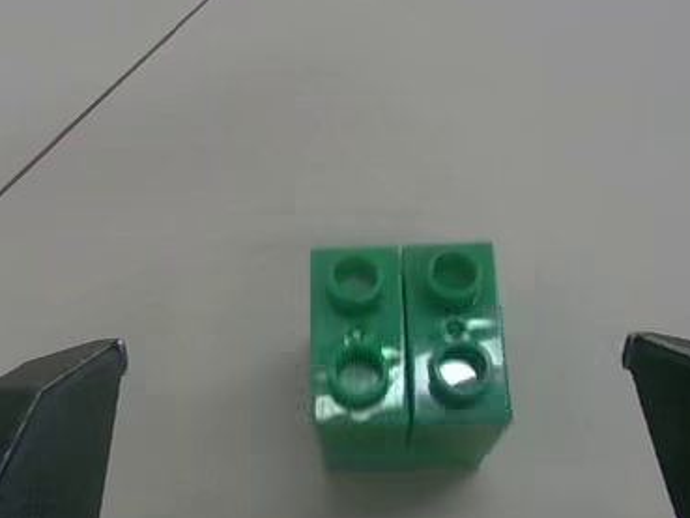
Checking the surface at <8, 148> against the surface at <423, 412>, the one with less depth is the surface at <423, 412>.
